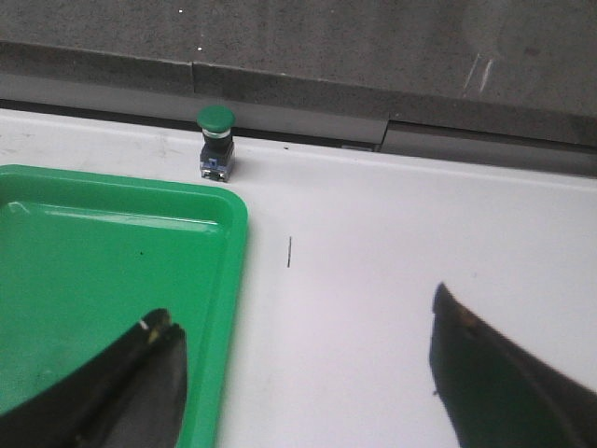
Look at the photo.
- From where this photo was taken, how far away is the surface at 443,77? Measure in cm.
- 53.6 centimetres
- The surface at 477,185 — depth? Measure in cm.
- 56.3 centimetres
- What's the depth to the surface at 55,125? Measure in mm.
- 539 millimetres
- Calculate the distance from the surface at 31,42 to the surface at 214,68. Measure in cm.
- 18.9 centimetres
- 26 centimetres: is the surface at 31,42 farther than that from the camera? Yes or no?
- yes
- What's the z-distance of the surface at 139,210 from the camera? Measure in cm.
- 46.2 centimetres
